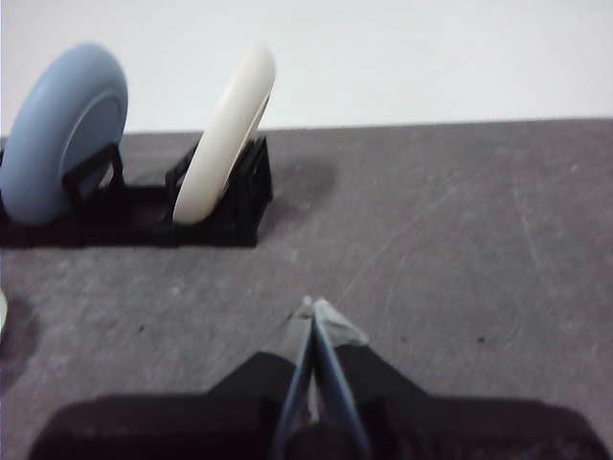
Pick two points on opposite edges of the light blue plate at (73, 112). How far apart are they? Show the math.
Physical span ≈ 17.8 cm
Opposite edges: (6, 210), (115, 60)
Span in pixels = √((115 − 6)² + (210 − 60)²) = 185 px
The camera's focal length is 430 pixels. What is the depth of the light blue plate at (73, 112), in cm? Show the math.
Depth = focal length × physical span / span in pixels = 430 × 17.8 / 185 = 41.4 cm
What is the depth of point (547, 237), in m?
0.411
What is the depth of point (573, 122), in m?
0.704
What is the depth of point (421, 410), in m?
0.056
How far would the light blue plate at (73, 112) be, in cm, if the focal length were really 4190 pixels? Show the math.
Depth = focal length × physical span / span in pixels = 4190 × 17.8 / 185 = 403.1 cm
